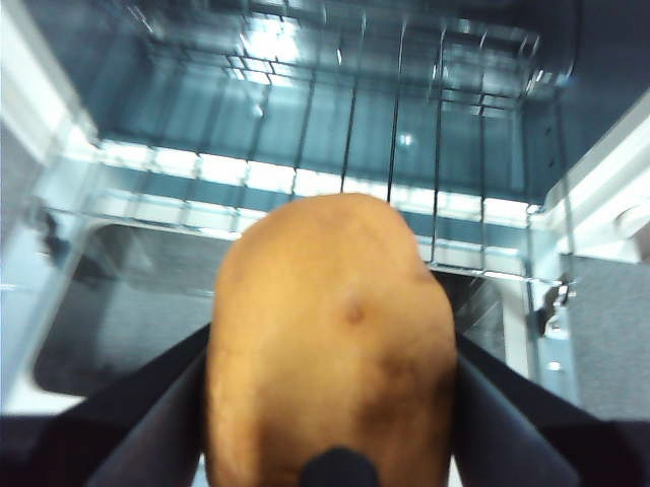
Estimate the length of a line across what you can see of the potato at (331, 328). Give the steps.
True span ≈ 5.1 cm
Edge pixels: (331, 195), (331, 446)
Span in pixels = 446 − 195 = 251 px
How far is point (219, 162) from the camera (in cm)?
25.4
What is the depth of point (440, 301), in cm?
9.7
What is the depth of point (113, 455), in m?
0.073
